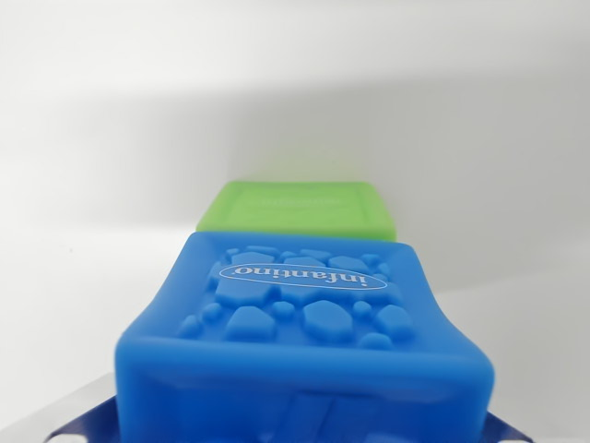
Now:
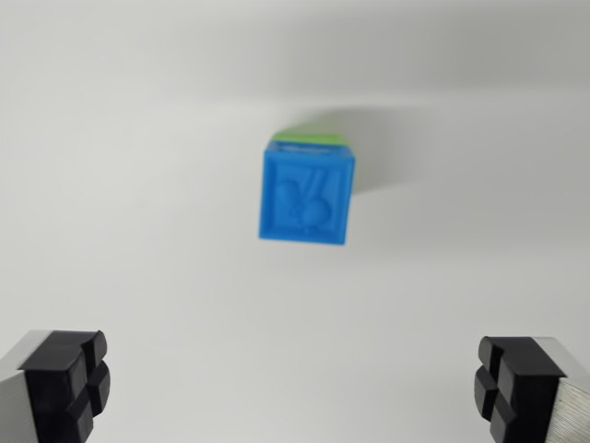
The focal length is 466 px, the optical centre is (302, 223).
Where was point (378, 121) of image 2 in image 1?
[454, 155]
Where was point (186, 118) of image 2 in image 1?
[38, 150]
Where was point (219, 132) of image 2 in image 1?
[112, 179]
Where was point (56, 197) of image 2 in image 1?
out of view
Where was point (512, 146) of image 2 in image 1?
out of view
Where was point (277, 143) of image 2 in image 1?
[217, 232]
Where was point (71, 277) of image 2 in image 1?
out of view
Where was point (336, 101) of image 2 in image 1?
[364, 112]
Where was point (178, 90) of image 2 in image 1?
[15, 91]
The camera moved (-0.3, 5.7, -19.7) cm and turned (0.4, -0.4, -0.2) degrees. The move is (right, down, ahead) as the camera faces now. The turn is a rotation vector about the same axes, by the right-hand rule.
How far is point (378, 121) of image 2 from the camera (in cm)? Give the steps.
Match in image 1: (454, 155)
Lens distortion: small
Without the rotation = (454, 155) rotated by (-0.4, 0.4, 0.2) degrees = (458, 159)
Parallax in x = 458 - 378 = 80 px
Pixels from centre = 458 - 302 = 156 px
Depth = (focal length · move right - pixels from centre · move ahead) / parallax = (466 · (-0.3) - 156 · (-19.7)) / 80 = (-139.8 - (-3073.2)) / 80 = 2933.4 / 80 = 36.7 cm
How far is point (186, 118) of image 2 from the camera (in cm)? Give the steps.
Match in image 1: (38, 150)
Lens distortion: small
Without the rotation = (38, 150) rotated by (-0.4, 0.4, 0.2) degrees = (43, 153)
Parallax in x = 43 - 186 = -143 px
Pixels from centre = 43 - 302 = -259 px
Depth = (focal length · move right - pixels from centre · move ahead) / parallax = (466 · (-0.3) - (-259) · (-19.7)) / (-143) = (-139.8 - 5102.3) / (-143) = -5242.1 / (-143) = 36.7 cm
